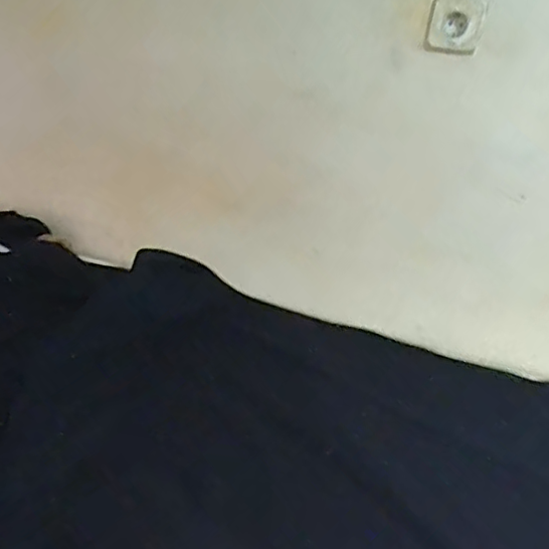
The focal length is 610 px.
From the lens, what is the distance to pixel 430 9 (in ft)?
3.353

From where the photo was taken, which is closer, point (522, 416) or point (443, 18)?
point (522, 416)

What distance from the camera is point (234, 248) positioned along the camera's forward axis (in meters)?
1.461

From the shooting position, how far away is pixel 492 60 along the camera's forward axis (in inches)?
40.67

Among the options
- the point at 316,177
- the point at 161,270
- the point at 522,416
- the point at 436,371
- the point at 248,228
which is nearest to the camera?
the point at 522,416

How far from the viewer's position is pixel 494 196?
1.129 meters

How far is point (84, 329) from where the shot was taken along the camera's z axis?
1075mm

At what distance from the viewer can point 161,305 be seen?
3.688ft

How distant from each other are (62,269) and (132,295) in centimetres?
22.6

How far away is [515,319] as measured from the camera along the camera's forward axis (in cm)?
120.8

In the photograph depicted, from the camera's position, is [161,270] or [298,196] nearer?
[161,270]

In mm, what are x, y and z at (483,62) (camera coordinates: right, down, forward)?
(348, -353, 1038)

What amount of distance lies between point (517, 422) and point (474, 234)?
1.311 feet

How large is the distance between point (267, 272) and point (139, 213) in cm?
42.0

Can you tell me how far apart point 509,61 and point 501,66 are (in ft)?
0.046

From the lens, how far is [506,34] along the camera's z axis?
3.325 ft

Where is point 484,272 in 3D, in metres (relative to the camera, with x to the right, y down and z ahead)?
(0.402, -0.003, 1.190)

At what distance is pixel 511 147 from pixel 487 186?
3.17 inches

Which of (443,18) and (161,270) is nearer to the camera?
(443,18)

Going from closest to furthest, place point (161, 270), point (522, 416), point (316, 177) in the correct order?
point (522, 416) → point (161, 270) → point (316, 177)

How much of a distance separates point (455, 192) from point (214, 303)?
495 mm

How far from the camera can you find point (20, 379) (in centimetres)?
102.0

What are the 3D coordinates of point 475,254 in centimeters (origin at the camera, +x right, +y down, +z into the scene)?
(38.2, -3.7, 117.9)
